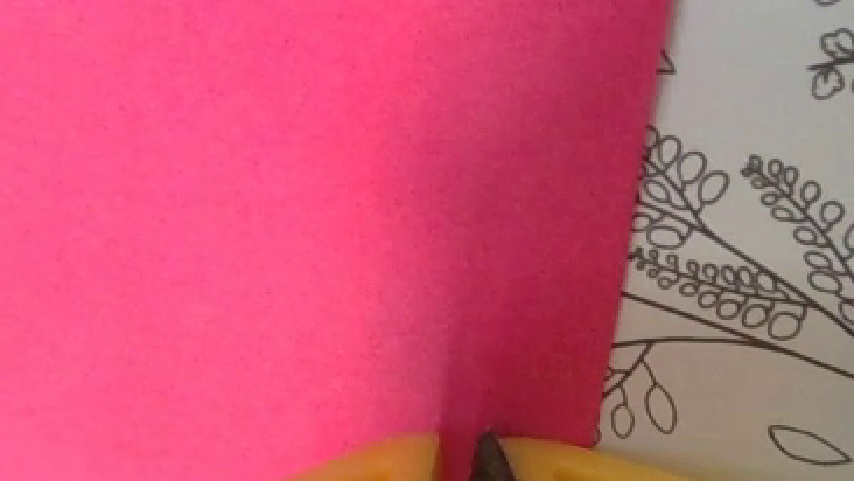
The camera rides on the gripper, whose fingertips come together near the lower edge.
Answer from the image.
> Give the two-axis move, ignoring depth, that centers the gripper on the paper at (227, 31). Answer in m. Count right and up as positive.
[-0.024, +0.042]
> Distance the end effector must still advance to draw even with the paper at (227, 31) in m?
0.015
